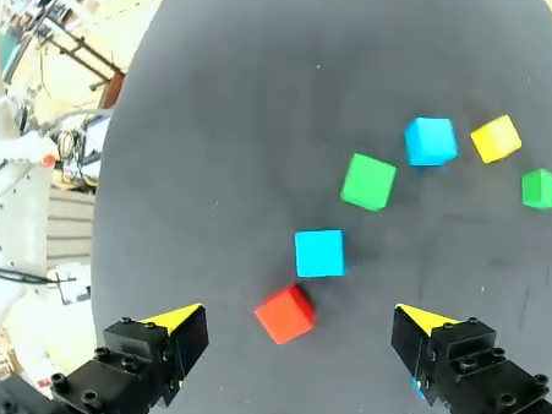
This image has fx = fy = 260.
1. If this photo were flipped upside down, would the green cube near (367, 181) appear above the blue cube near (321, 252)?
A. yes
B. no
B
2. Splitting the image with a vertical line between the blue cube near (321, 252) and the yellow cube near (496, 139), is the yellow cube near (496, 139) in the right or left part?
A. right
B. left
A
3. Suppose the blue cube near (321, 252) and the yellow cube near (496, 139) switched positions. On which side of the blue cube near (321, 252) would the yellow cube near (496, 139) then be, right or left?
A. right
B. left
B
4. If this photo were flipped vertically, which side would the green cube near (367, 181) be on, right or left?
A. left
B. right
B
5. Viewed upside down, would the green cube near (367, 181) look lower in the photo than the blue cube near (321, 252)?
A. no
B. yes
B
